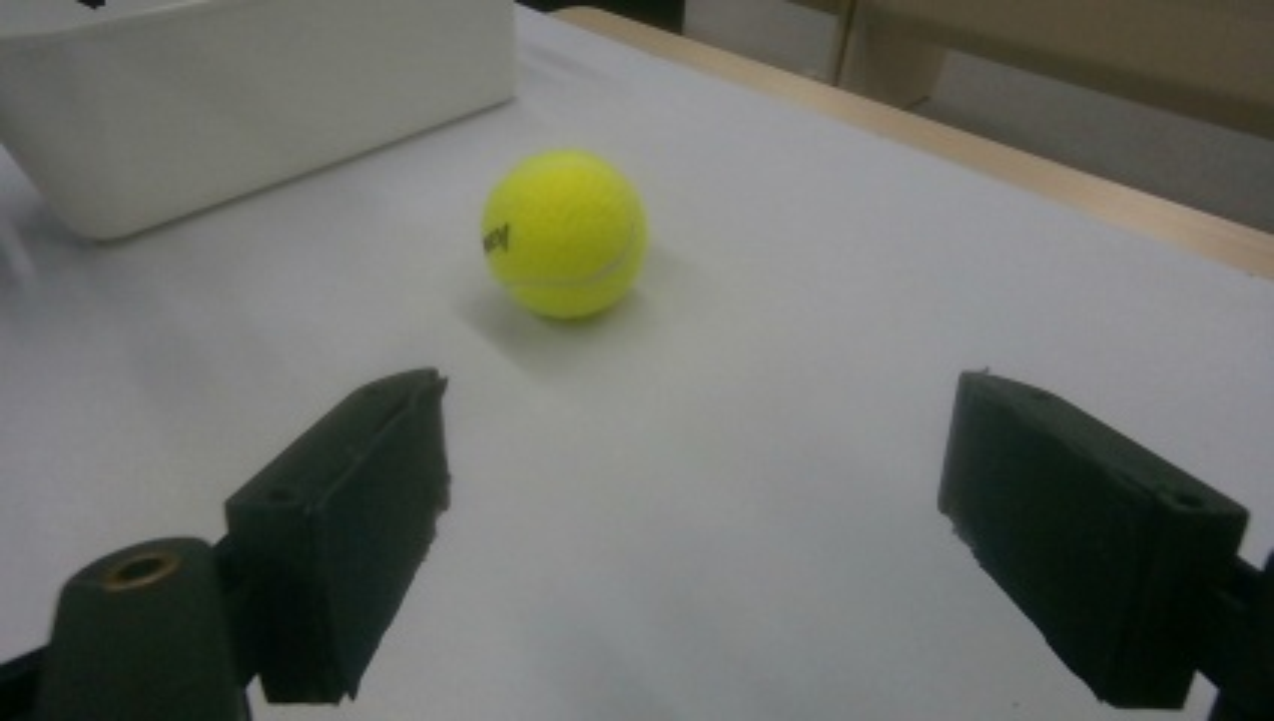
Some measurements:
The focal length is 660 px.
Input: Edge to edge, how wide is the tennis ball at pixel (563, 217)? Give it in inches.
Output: 2.5 inches.
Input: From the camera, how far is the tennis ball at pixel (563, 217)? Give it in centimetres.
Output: 23.8 centimetres.
